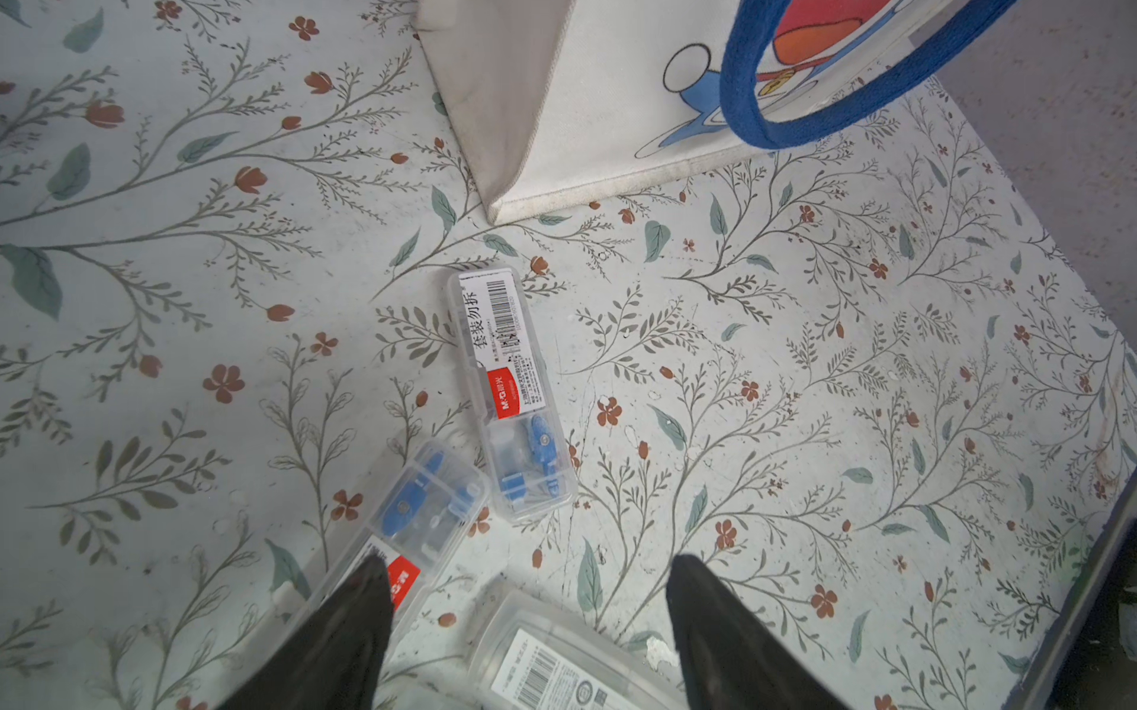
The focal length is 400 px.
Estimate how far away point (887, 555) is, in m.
0.257
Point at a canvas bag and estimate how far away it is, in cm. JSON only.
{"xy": [594, 94], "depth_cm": 18.0}
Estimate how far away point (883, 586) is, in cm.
25.0
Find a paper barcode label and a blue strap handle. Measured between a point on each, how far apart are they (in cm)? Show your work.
Paper barcode label: at (491, 299), depth ≈ 21.4 cm
Blue strap handle: at (752, 134), depth ≈ 19.6 cm
Offset across the image ≈ 15.0 cm
Depth offset = 21.4 − 19.6 = 1.8 cm
Distance = √(offset across the image² + depth offset²) = √(15.0² + 1.8²) = 15.1 cm
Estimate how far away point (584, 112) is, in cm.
18.8
